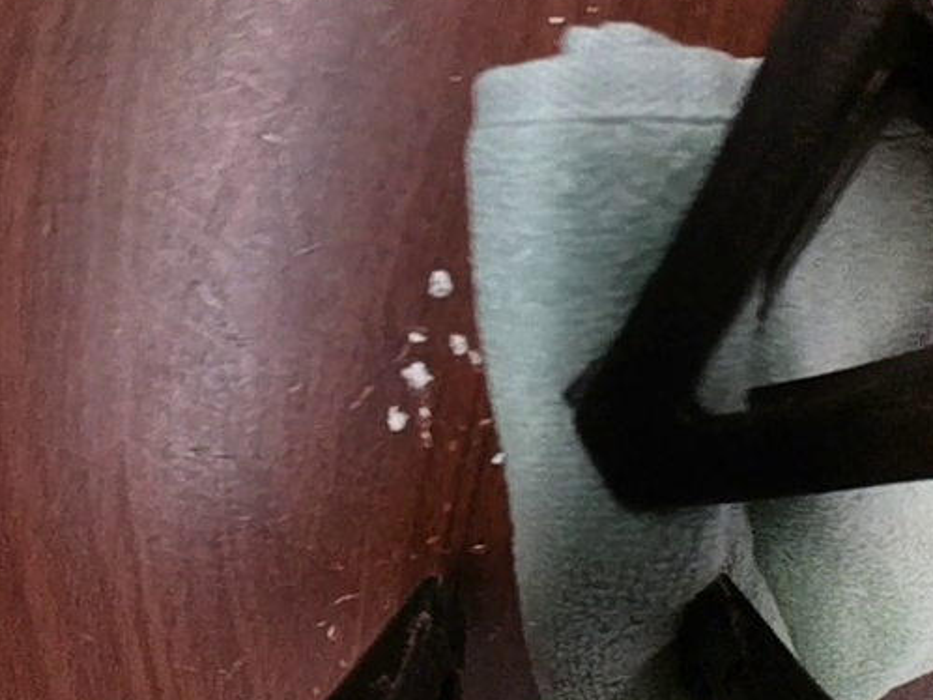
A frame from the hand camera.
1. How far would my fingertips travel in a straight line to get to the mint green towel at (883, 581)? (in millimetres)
64mm.
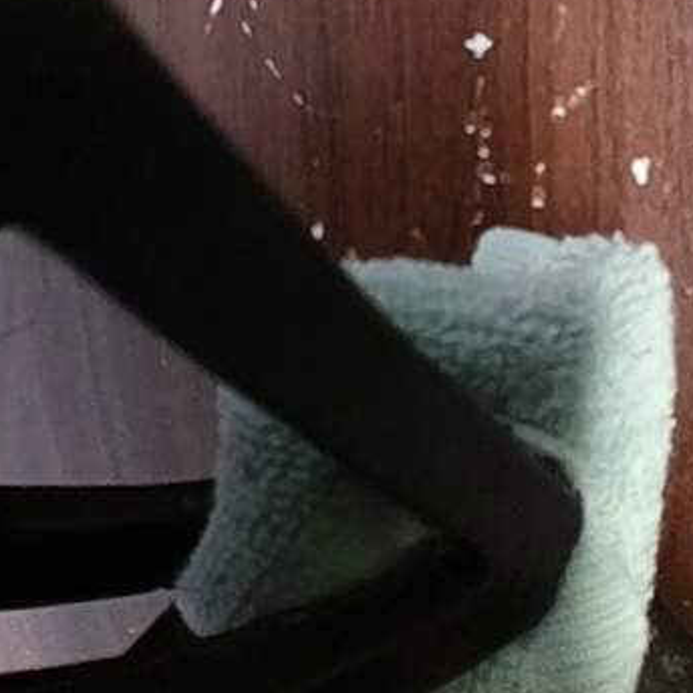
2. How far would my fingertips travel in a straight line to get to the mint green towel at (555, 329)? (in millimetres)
47mm.
